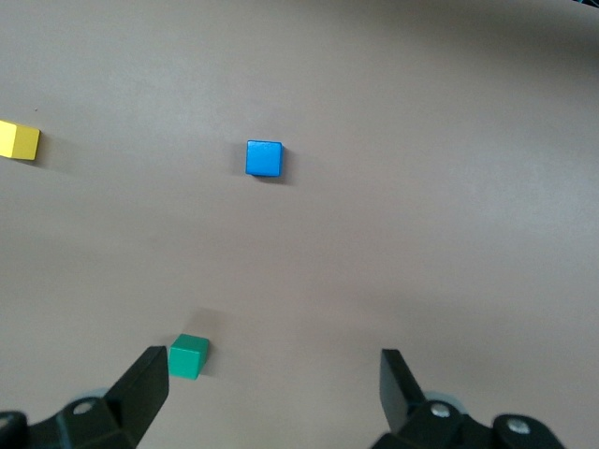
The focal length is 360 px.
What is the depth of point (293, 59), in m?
0.555
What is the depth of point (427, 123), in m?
0.565
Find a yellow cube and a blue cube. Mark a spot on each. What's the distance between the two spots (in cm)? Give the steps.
Yellow cube: at (18, 140), depth: about 53.7 cm
Blue cube: at (264, 157), depth: about 52.6 cm
Difference in the image plane: about 37.1 cm
Depth difference = 53.7 - 52.6 = 1.1 cm
Distance = sqrt(difference in the image plane^2 + depth difference^2) = sqrt(37.1^2 + 1.1^2) = 37.1 cm
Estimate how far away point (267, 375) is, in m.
0.621
